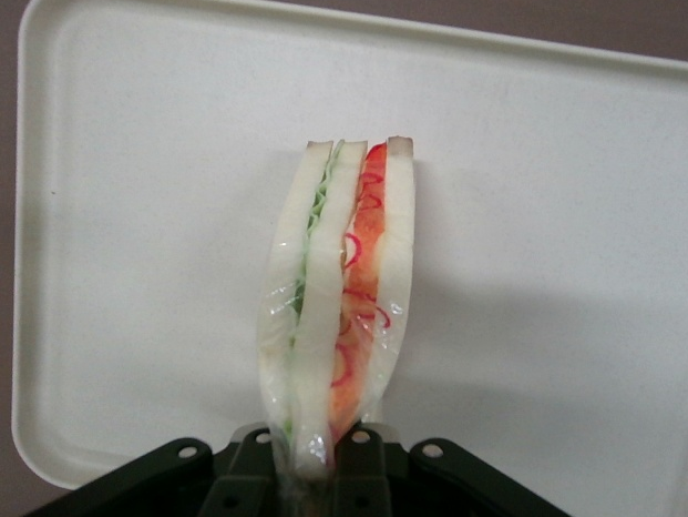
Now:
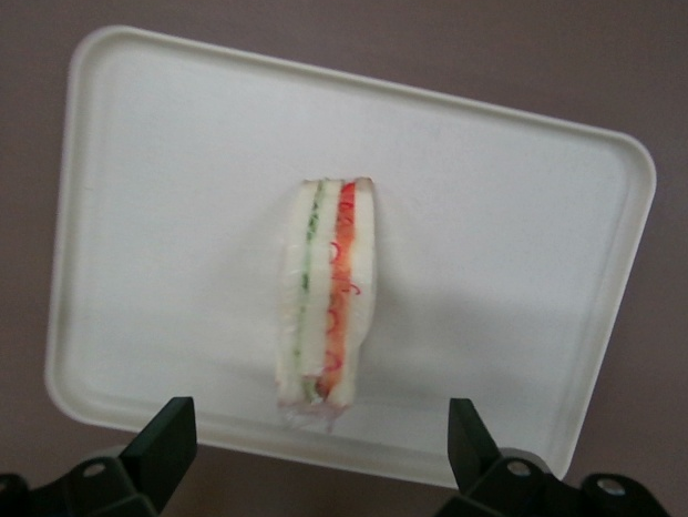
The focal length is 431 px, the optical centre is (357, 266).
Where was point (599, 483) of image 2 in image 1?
on the gripper
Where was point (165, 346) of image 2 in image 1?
[157, 389]
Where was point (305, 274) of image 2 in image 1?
moved
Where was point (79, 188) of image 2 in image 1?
[40, 192]
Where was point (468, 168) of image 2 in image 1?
[548, 140]
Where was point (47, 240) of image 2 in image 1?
[6, 259]
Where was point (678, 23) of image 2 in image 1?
out of view
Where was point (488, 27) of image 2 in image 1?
out of view
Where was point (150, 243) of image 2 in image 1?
[131, 259]
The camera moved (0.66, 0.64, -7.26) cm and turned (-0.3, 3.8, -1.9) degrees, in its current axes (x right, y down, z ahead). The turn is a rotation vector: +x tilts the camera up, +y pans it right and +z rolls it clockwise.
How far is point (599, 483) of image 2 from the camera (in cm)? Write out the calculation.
Match in image 1: it moves with the camera, so can't triangulate
Estimated depth ≈ 9.7 cm
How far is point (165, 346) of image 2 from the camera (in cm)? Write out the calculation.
Match in image 1: (157, 389)
Lens distortion: small
Corrected for the turn = (157, 389) rotated by (0.3, -3.8, 1.9) degrees = (117, 383)
Parallax in x = 117 - 165 = -48 px
Pixels from centre = 117 - 357 = -240 px
Depth = (focal length * move right - pixels from centre * move ahead) / parallax = (431 * 0.66 - (-240) * (-7.26)) / (-48) = (284.46 - 1742.4) / (-48) = -1457.94 / (-48) = 30.4 cm
